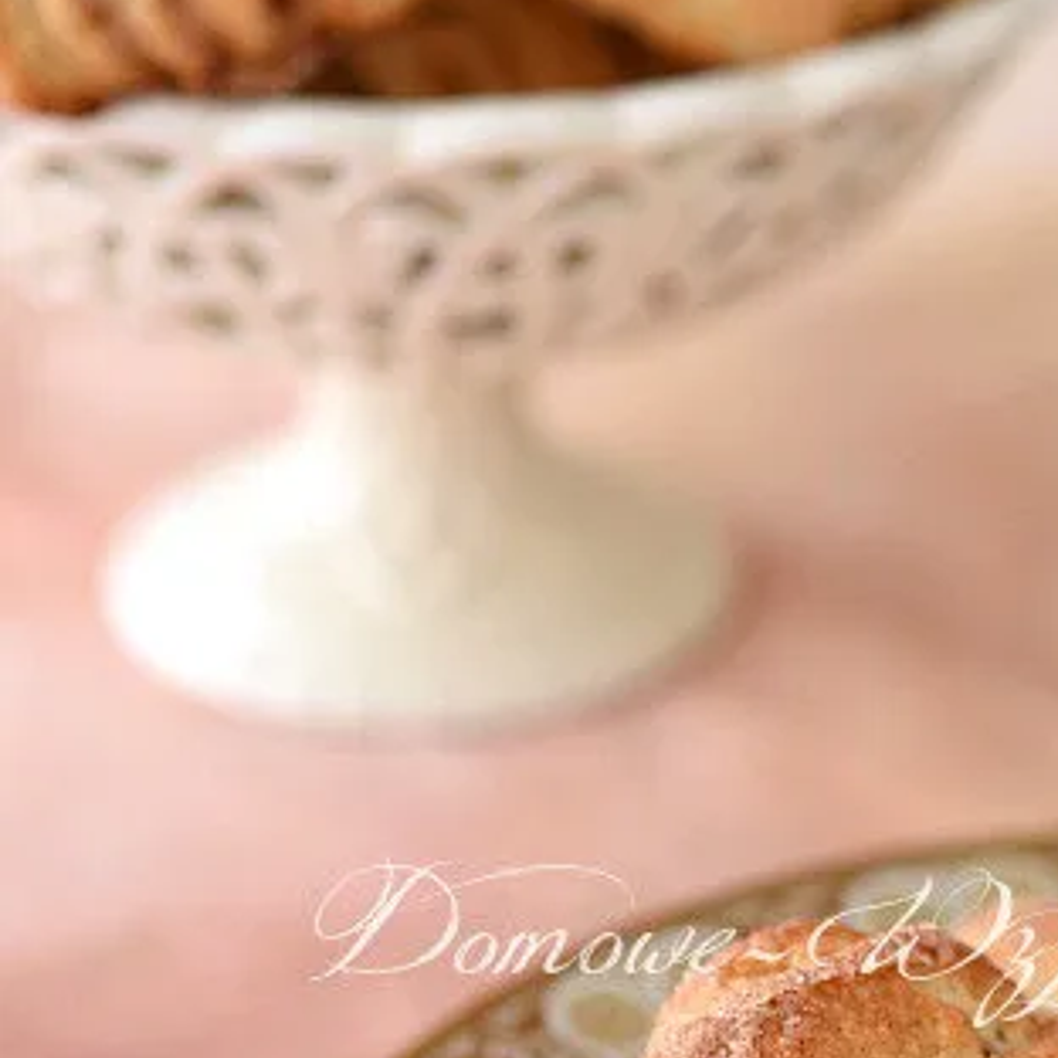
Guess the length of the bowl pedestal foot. 8.8cm.
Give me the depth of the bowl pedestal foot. 78.5cm.
